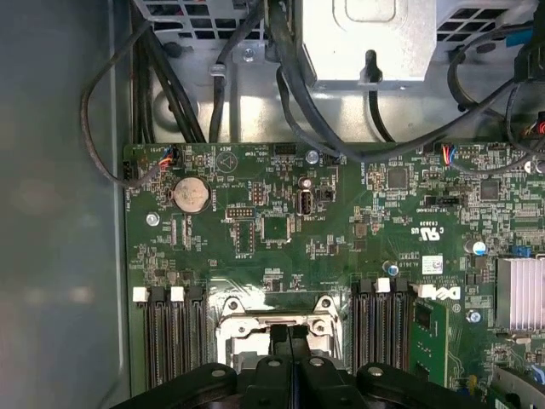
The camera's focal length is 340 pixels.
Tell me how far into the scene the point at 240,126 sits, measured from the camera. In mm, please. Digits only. 213
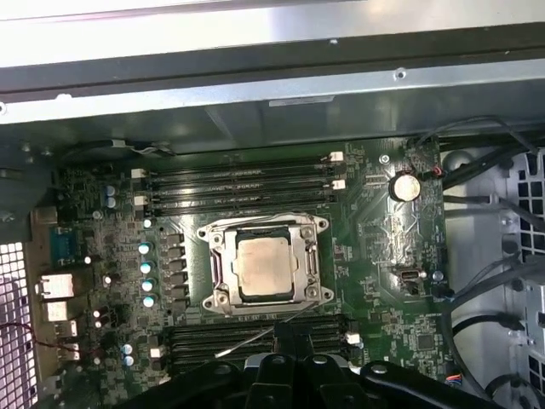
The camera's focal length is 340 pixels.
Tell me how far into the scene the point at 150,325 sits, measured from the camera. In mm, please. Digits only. 267
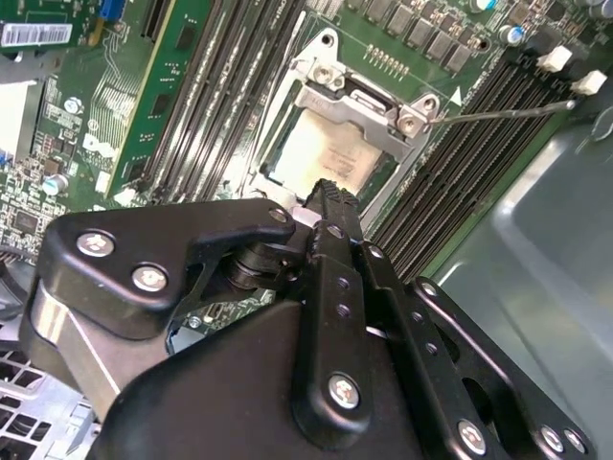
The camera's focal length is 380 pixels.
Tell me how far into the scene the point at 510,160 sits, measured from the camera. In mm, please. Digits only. 191
